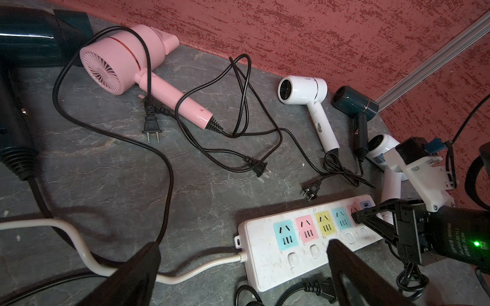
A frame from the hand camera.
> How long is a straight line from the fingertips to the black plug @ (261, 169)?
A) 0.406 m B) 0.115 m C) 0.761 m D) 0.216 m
D)
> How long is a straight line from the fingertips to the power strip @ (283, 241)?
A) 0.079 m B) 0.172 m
B)
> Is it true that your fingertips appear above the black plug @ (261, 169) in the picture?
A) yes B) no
B)
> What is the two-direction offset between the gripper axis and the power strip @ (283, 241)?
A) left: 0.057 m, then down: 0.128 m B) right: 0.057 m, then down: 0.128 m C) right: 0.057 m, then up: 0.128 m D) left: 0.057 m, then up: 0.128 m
B)
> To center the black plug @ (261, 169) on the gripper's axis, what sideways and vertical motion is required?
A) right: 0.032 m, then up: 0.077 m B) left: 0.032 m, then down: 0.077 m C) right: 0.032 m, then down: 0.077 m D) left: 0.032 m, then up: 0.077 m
C)
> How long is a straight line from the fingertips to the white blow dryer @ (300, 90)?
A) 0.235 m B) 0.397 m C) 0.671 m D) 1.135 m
B)
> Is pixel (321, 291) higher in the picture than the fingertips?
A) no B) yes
A)
